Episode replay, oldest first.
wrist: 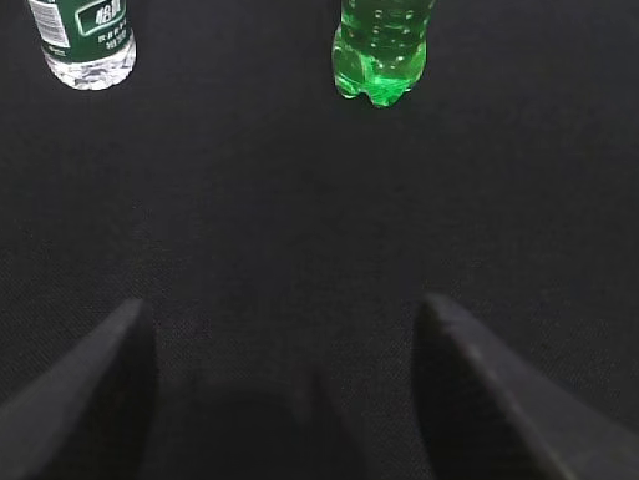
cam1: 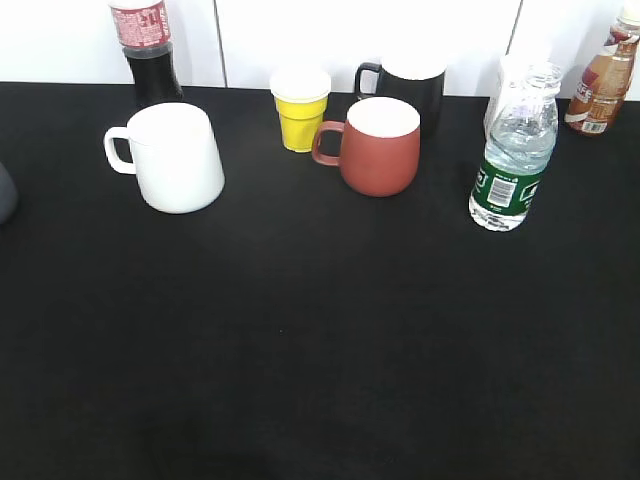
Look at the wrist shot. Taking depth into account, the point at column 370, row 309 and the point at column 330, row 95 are 15.5 cm apart.
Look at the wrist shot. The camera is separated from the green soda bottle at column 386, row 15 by 32.9 cm.
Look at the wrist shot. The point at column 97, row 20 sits 33.6 cm from the camera.
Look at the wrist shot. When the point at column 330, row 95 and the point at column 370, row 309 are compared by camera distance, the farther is the point at column 330, row 95.
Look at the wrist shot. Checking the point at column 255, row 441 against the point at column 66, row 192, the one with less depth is the point at column 255, row 441.
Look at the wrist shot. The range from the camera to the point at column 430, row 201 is 34.0 cm.
